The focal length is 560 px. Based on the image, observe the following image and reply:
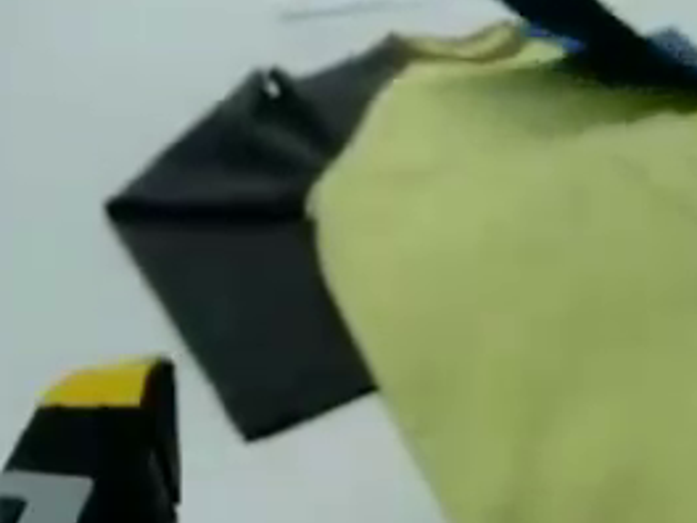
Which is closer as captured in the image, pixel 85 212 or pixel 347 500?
pixel 347 500

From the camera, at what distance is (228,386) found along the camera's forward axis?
9.51 inches

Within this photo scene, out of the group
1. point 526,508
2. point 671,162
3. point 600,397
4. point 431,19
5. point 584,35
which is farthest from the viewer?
point 431,19

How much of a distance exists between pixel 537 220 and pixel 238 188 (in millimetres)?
171

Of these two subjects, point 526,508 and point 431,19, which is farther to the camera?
point 431,19

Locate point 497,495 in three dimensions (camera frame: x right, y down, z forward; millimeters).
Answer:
(50, 91, 197)

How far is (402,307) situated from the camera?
26.3 centimetres

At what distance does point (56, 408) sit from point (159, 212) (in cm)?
23.6

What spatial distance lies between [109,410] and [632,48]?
41.4 cm

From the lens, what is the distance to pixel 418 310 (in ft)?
0.86

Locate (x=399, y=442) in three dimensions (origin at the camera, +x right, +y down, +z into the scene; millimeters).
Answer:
(17, 73, 219)

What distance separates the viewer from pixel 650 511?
7.03 inches

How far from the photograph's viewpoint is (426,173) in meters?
0.33

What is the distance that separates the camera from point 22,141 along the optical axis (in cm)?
38.7

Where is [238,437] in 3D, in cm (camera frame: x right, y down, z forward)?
(-4.8, 7.4, 22.5)

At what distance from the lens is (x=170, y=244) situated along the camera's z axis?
304mm

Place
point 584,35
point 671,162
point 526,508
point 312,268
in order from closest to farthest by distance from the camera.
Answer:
point 526,508
point 312,268
point 671,162
point 584,35

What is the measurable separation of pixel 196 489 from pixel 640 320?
211mm

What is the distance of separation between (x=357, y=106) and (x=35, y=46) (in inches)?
15.69

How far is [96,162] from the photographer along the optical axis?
0.36 metres

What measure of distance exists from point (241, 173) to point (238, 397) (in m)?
0.15

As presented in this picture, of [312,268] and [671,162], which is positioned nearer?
[312,268]

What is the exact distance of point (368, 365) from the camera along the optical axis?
245mm
